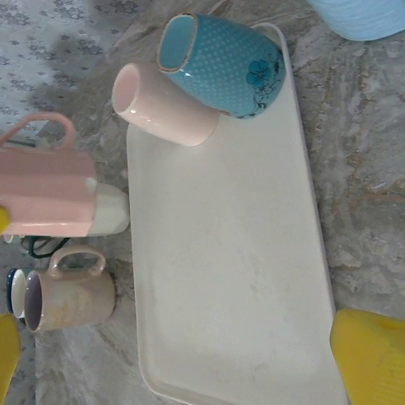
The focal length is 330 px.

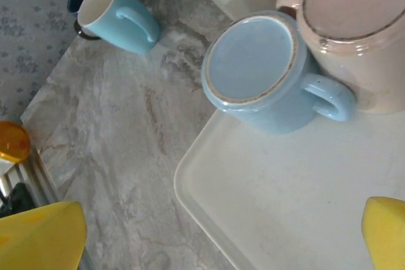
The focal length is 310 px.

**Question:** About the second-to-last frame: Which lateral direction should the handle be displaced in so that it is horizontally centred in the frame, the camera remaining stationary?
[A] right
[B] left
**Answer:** A

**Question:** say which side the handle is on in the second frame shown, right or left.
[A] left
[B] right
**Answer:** B

